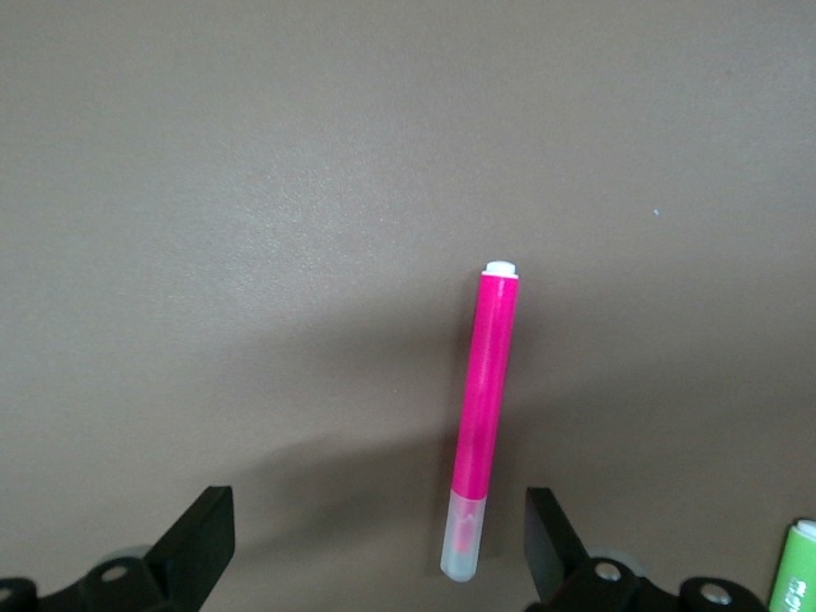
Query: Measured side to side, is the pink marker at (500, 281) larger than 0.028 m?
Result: no
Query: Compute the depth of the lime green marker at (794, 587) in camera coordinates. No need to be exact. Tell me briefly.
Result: The depth of the lime green marker at (794, 587) is 0.22 m.
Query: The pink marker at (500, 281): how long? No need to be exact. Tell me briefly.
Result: The estimate for the length of the pink marker at (500, 281) is 0.13 m.
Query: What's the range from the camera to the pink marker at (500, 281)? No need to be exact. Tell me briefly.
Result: From the lens, the pink marker at (500, 281) is about 0.19 m away.
